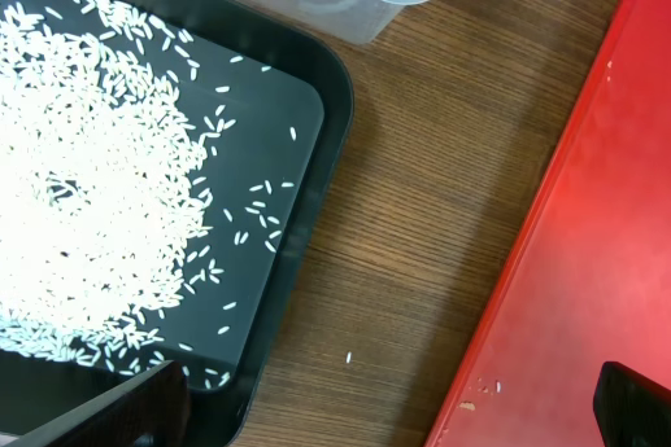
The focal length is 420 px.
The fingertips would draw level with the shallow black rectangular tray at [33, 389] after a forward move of 7 centimetres.
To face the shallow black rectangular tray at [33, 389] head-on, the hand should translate 16 centimetres to the left and 7 centimetres down.
